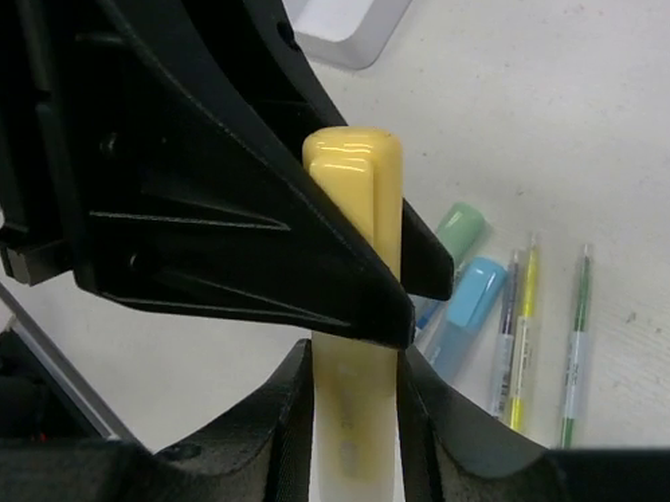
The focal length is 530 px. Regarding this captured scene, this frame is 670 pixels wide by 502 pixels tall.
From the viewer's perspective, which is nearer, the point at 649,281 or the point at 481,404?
the point at 649,281

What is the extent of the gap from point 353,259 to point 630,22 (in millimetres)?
322

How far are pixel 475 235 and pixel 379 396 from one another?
0.726 feet

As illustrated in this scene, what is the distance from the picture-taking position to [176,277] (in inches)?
5.31

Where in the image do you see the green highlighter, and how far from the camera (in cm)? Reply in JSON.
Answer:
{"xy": [459, 228], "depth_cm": 33.4}

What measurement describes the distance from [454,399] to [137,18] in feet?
0.31

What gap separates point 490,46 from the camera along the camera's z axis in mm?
377

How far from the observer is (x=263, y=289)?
0.13 meters

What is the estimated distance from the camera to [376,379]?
0.13 meters

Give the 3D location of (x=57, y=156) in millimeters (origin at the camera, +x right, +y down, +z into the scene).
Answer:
(-61, -21, 120)

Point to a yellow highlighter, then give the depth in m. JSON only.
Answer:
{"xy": [355, 442], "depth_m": 0.138}

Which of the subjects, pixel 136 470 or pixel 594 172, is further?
pixel 594 172

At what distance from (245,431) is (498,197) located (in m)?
0.29

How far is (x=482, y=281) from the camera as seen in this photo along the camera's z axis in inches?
12.51

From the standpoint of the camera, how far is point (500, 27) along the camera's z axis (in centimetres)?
37.7

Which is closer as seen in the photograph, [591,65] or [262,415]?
[262,415]

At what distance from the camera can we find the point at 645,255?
288 mm

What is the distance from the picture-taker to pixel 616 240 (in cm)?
29.8

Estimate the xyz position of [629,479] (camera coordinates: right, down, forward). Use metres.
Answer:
(0.018, 0.014, 0.031)
